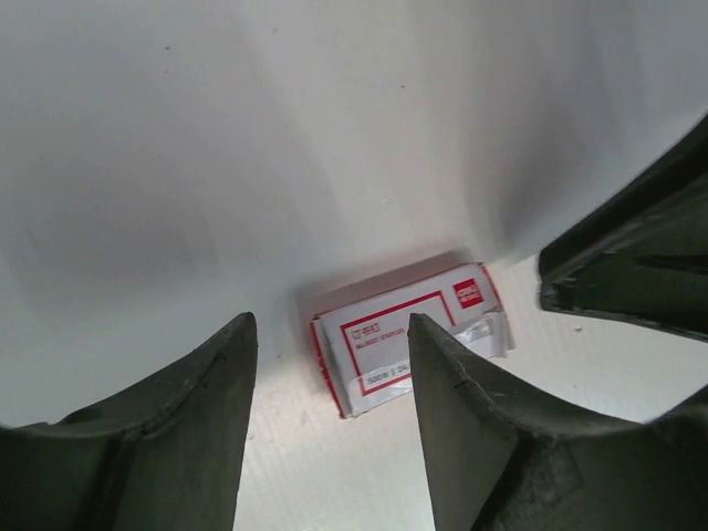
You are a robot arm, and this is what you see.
Along the viewing direction, how far away is the point at (597,76)?
22.0 centimeters
Is distance camera to the box smaller than 24 centimeters? Yes or no?
yes
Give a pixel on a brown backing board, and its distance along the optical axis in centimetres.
I don't see any brown backing board in this image.
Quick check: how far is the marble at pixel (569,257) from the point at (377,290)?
I don't see any marble in this image.
From the camera's point of view, is the point at (456,322) or the point at (194,386) farther away?
the point at (456,322)
